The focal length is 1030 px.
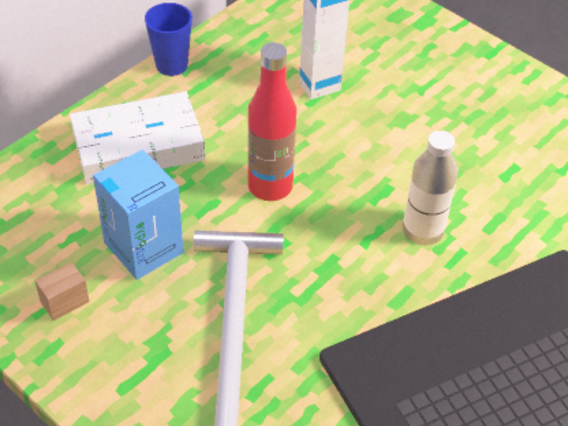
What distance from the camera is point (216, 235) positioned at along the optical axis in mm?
1278

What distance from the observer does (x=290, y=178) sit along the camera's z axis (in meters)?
1.337

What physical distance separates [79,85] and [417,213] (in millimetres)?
821

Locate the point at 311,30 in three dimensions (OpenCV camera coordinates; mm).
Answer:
(38, -246, 1391)

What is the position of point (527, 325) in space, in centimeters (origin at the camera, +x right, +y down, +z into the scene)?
(28.8, 13.3, 122.1)

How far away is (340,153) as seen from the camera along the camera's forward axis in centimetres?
141.1

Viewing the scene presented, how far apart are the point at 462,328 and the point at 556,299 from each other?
0.416 feet

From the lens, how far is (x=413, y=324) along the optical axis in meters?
1.218

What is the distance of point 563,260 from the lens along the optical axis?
128.6 cm

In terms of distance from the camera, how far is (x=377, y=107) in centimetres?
147.2

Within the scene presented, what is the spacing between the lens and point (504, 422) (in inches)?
44.70

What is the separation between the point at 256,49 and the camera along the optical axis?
154.4 centimetres

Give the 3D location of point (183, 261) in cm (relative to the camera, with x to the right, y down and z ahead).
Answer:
(-12.5, 6.0, 128.3)

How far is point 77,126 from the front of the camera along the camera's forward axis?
1.378 metres
